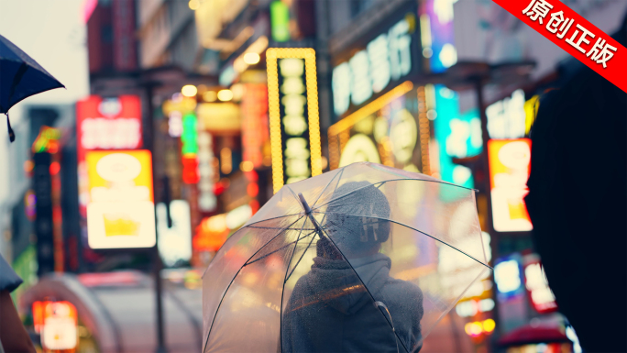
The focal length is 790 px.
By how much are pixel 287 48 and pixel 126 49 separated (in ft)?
101

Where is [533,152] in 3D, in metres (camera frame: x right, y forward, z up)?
(1.07, 3.87, 0.12)

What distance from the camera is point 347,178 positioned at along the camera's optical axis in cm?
422

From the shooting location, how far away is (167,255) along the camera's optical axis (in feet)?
102

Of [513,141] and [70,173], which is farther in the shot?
[70,173]

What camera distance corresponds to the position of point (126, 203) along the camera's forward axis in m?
14.1

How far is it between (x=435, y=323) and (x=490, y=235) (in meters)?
9.80

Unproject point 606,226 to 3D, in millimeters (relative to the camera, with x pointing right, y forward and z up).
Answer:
(1368, 3713, -231)

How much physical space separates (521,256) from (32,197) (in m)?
23.1

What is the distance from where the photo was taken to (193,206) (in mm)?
31766

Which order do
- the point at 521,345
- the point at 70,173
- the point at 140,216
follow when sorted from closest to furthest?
the point at 521,345 → the point at 140,216 → the point at 70,173

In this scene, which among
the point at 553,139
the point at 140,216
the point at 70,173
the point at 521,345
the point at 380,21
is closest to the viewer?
the point at 553,139

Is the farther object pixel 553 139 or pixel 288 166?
pixel 288 166

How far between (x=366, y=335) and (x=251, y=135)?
2179cm

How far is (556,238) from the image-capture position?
3826 millimetres

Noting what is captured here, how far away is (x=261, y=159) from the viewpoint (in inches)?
985

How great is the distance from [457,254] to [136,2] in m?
46.6

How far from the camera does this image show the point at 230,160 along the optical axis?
1193 inches

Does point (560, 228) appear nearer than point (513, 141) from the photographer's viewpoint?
Yes

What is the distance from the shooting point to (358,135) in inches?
872

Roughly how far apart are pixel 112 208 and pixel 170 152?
19.7 meters

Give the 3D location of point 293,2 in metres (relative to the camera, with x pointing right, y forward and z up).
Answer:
(-0.62, 24.97, 5.47)

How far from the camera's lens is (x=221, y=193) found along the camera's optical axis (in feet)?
102
